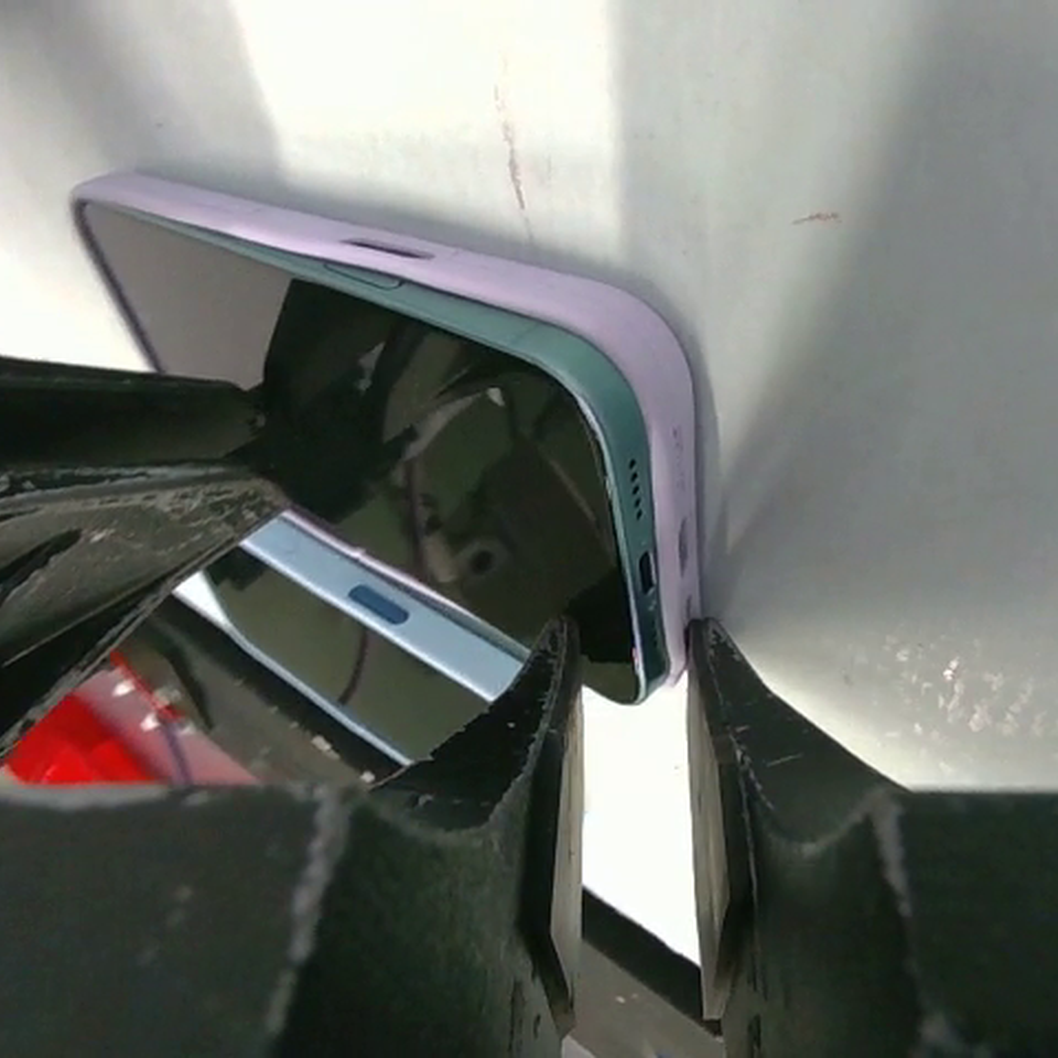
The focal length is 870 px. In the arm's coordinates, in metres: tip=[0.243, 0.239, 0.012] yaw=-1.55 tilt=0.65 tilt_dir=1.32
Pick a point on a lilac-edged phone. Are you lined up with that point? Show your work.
Lilac-edged phone: pixel (150, 232)
Spot straight below the gripper: (663, 610)
Error right in the picture ≈ -0.108 m
Error up in the picture ≈ 0.049 m
Picture right, in the arm's axes = (cos(yaw), sin(yaw)) = (cos(-1.55), sin(-1.55)) = (0.021, -1.000)
Picture up, in the arm's axes = (-sin(yaw), cos(yaw)) = (1.000, 0.021)
Move = error right × picture right + error up × picture up = -0.108 × (0.021, -1.000) + 0.049 × (1.000, 0.021) = (0.047, 0.109) m
New position = tip + move = (0.243, 0.239) + (0.047, 0.109) = (0.290, 0.348) m
Distance to move = √(0.047² + 0.109²) = 0.119 m
Lined up (within 0.02 m)? 0.119 ≥ 0.02, so no
